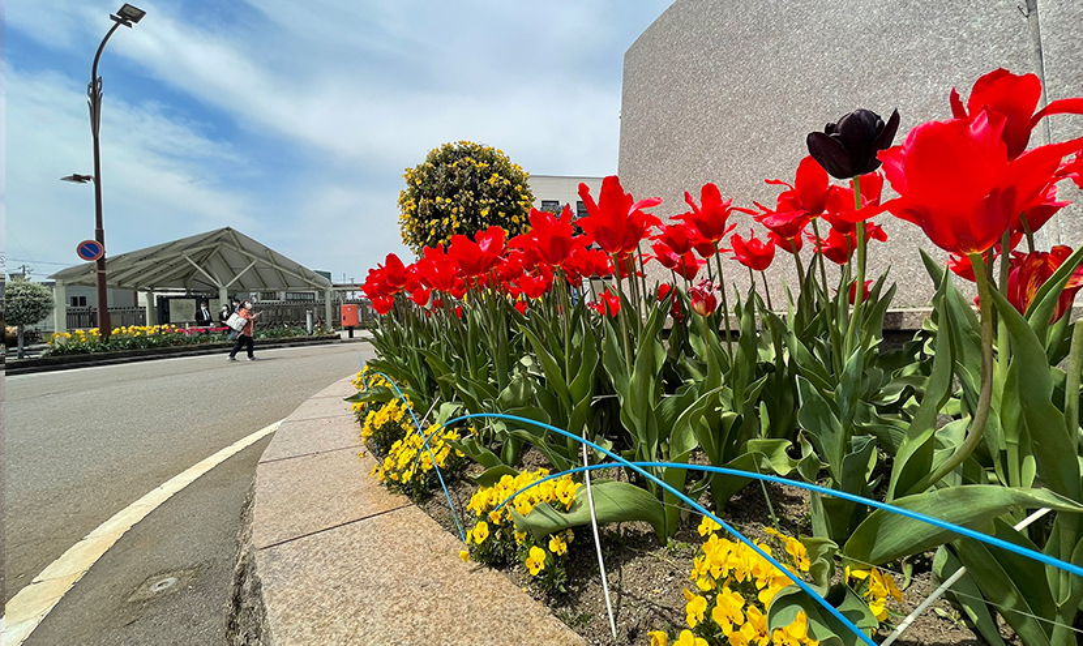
<question>Which sits closer to the camera, the green tulip leaf at <603, 508> or the paving stone at <316, 495>, in this frame? Answer in a sentence.</question>
<answer>The green tulip leaf at <603, 508> and the paving stone at <316, 495> differ in depth, and the closer of them is the green tulip leaf.</answer>
<question>Please estimate how far the green tulip leaf at <603, 508> lies from the flower stem at <984, 379>. (in m) No need to be exact. Answer in a sentence.</question>
<answer>The green tulip leaf at <603, 508> and the flower stem at <984, 379> sit about 0.5 m from each other.</answer>
<question>camera to the flower stem at <984, 379> distance pls
(in m) No need to be exact. Answer in a sentence.</question>
<answer>The camera's distance to the flower stem at <984, 379> comes out to 0.6 m.</answer>
<question>I'd like the distance from the camera to the spot at <980, 8>. (in m) No need to be exact. Answer in a sentence.</question>
<answer>Relative to the camera, the spot at <980, 8> sits at a depth of 1.4 m.</answer>
<question>I'd like the distance from the camera to the spot at <882, 39>. (in m) No need to be exact. Answer in a sentence.</question>
<answer>The depth of the spot at <882, 39> is 1.6 m.</answer>
<question>Based on this photo, what's the distance between the paving stone at <316, 495> and the spot at <880, 86> in m? No need to be exact. Answer in a sentence.</question>
<answer>The segment joining the paving stone at <316, 495> and the spot at <880, 86> has a length of 1.8 m.</answer>
